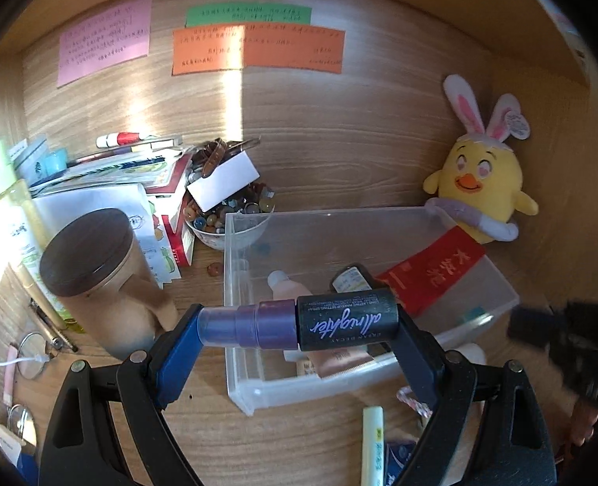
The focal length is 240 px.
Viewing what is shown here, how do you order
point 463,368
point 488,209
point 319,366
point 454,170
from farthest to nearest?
point 454,170 > point 488,209 > point 319,366 > point 463,368

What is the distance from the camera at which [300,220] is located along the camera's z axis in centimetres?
23.7

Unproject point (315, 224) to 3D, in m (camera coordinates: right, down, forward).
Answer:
(0.016, -0.019, 0.244)

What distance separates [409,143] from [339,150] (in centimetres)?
12.6

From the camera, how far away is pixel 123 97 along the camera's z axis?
0.20m

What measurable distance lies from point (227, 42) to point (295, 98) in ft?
0.37

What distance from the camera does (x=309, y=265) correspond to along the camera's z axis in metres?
0.28

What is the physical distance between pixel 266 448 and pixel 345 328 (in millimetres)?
132

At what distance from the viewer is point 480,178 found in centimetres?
26.8

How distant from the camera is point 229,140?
27.8 centimetres

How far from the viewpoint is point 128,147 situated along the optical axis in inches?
8.05

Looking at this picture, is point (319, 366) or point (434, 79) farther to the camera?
point (434, 79)

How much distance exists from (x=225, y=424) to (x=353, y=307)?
5.73 inches

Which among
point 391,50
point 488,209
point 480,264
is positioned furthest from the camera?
point 488,209

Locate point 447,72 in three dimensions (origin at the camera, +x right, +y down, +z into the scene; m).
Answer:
(0.242, -0.275, 0.260)

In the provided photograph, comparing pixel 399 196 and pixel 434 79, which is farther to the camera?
pixel 399 196

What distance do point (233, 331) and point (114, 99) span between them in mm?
308

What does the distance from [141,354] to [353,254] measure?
25.0 cm

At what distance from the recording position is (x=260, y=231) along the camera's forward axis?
24.0 cm

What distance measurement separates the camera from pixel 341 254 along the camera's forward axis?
0.913 feet

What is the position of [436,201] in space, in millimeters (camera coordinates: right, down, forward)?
(215, -65, 331)

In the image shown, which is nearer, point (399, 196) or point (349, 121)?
point (349, 121)

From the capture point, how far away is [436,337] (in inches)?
5.20
